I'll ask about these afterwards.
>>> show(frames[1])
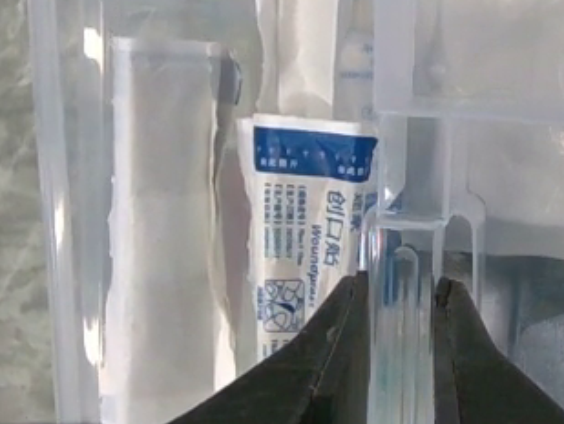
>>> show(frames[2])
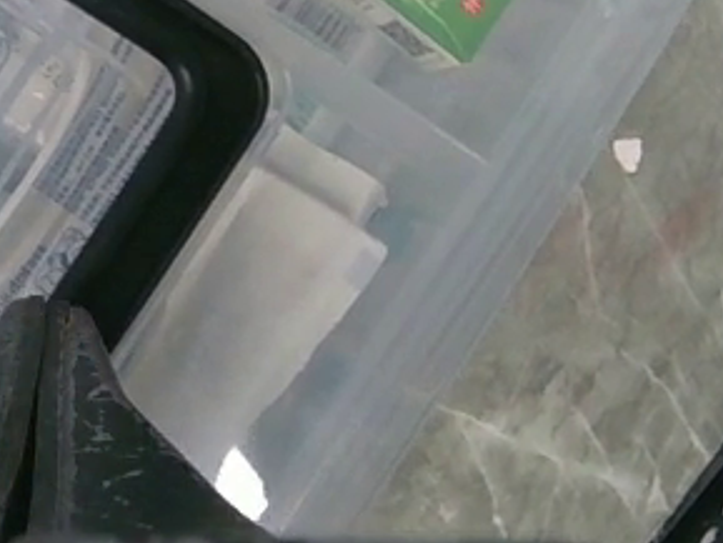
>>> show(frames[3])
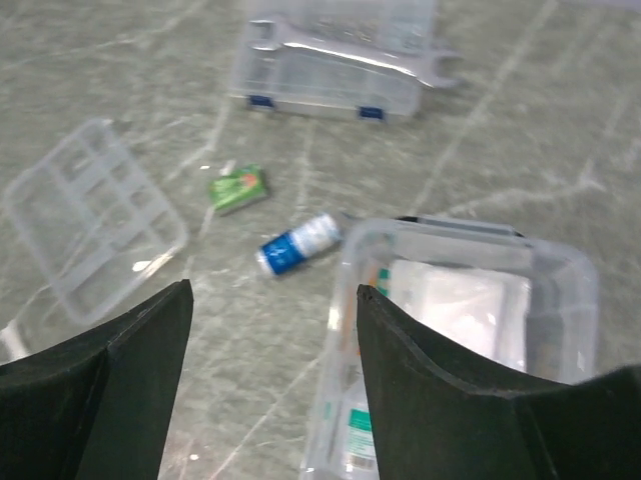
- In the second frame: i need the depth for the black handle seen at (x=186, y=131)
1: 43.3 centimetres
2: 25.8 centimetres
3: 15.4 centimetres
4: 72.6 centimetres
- 3
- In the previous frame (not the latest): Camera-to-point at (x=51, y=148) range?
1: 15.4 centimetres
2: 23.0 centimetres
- 1
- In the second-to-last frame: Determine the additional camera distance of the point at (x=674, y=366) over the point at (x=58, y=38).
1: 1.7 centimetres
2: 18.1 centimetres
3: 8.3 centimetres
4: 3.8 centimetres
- 2
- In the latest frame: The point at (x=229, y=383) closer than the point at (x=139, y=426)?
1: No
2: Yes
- 1
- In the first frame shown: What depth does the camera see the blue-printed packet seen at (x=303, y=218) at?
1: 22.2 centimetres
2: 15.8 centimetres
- 2
